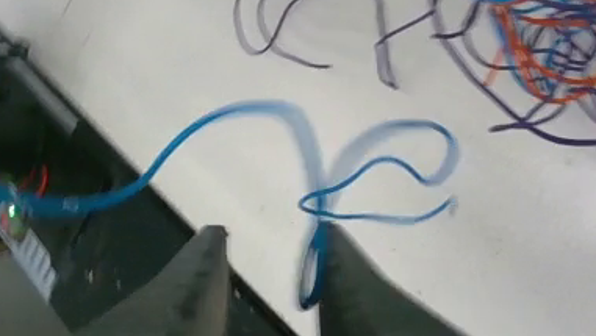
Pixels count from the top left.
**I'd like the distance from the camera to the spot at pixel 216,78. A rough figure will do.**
47 centimeters

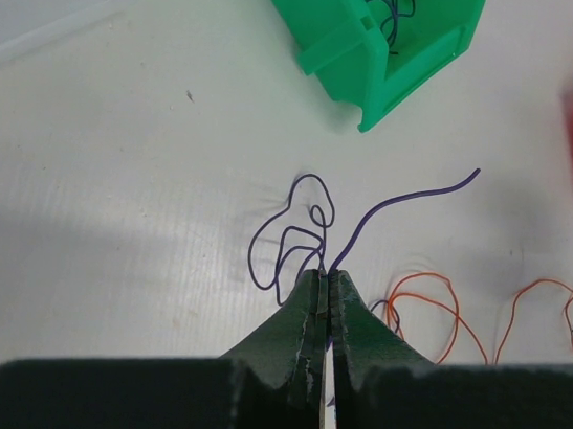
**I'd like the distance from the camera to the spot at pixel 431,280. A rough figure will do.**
35 centimeters

